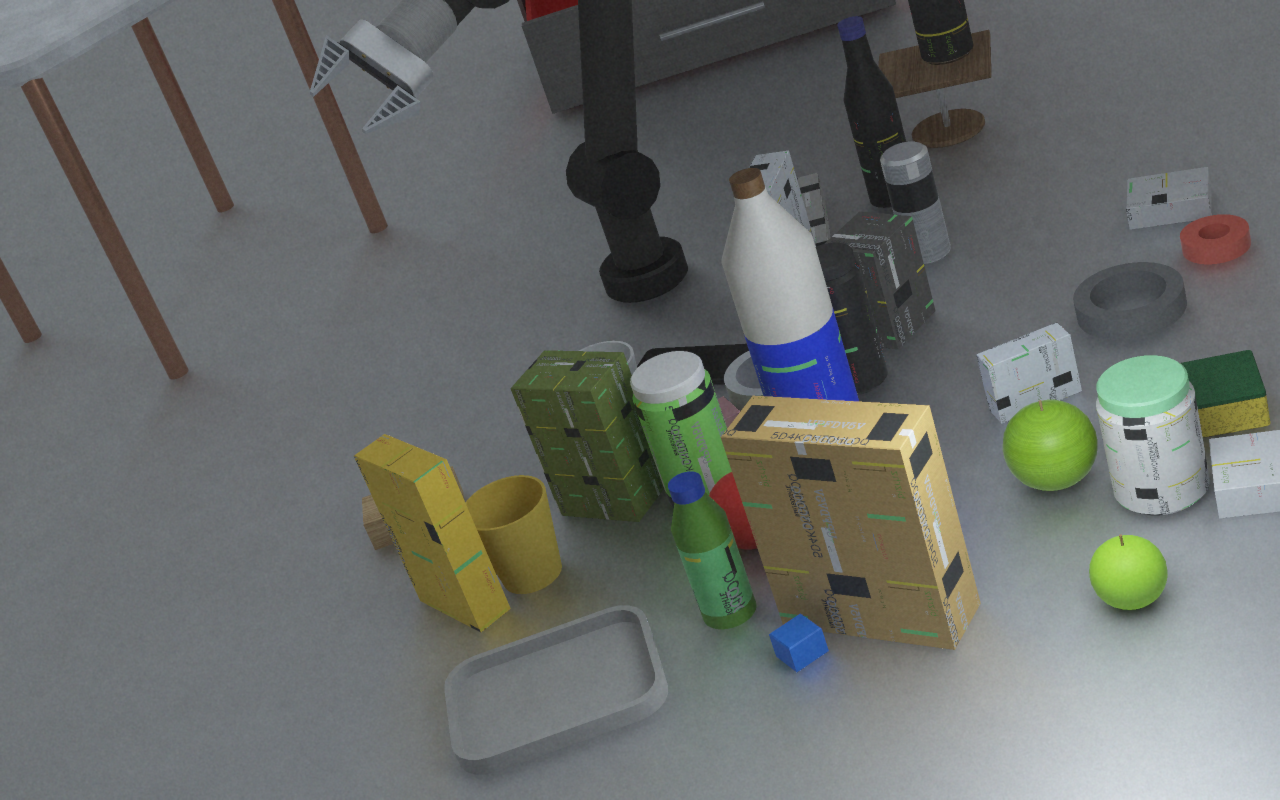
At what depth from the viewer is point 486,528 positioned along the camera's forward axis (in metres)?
1.79

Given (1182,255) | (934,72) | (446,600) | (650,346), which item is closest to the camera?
(446,600)

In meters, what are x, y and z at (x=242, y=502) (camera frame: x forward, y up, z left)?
(2.086, -0.117, 0.453)

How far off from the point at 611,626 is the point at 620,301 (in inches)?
24.70

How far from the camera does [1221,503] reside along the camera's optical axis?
5.085 ft

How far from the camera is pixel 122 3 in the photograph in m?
2.27

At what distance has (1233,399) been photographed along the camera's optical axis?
163.2 centimetres

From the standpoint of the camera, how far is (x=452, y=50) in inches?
126.23

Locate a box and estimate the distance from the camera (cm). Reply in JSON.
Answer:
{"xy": [890, 273], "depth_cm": 190.9}

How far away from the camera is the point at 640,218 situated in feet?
7.14

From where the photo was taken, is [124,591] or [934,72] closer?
[124,591]

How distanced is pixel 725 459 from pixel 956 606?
33.2 cm

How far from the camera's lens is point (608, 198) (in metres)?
2.13

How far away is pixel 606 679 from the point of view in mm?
1620

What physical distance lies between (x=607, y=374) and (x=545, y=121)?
3.658 ft

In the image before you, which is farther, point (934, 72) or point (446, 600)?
point (934, 72)

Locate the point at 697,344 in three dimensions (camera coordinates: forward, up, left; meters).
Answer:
(2.078, 0.063, -0.065)

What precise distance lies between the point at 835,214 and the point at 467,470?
0.58m
